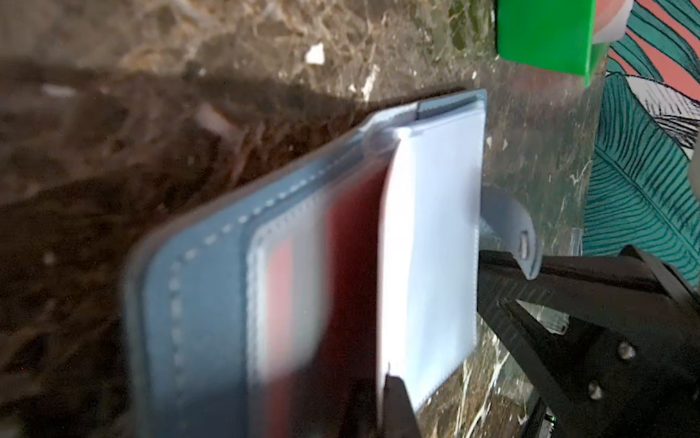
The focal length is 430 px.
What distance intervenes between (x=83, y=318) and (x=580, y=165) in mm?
519

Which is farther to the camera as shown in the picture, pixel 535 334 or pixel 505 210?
pixel 535 334

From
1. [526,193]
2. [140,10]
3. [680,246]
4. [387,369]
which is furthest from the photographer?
[680,246]

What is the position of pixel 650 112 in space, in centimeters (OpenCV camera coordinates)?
(45.0, -14.9, 60.2)

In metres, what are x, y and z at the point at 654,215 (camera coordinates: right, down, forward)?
(0.457, -0.005, 0.622)

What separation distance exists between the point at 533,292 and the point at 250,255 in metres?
0.125

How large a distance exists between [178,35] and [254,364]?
51 mm

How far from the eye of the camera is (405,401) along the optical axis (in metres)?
0.090

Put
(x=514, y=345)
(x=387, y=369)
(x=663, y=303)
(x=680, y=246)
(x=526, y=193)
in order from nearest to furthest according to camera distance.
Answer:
(x=387, y=369) < (x=663, y=303) < (x=514, y=345) < (x=526, y=193) < (x=680, y=246)

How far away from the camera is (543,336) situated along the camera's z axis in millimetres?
182

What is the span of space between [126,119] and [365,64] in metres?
0.061

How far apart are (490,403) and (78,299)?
11.17 inches

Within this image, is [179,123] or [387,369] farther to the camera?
[387,369]

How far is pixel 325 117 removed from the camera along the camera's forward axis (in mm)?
97

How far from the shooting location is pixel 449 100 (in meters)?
0.148

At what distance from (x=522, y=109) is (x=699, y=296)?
0.118 m

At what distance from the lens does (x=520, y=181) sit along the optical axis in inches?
10.33

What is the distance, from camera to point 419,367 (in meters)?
0.143

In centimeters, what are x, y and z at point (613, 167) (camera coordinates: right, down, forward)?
(41.0, -7.5, 64.1)

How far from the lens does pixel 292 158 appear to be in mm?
92

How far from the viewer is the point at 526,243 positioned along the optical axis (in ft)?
0.509

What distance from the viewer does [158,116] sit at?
0.215ft

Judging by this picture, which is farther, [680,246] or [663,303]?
[680,246]
